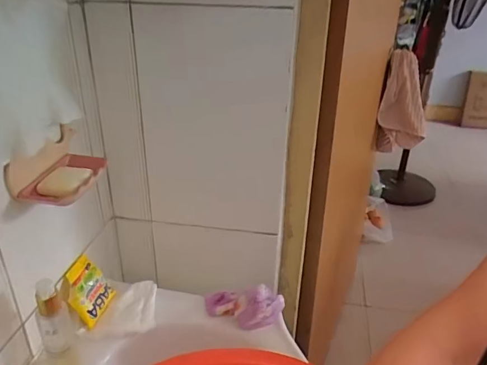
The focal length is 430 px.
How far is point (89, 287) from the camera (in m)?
0.71
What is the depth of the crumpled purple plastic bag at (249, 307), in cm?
73.6
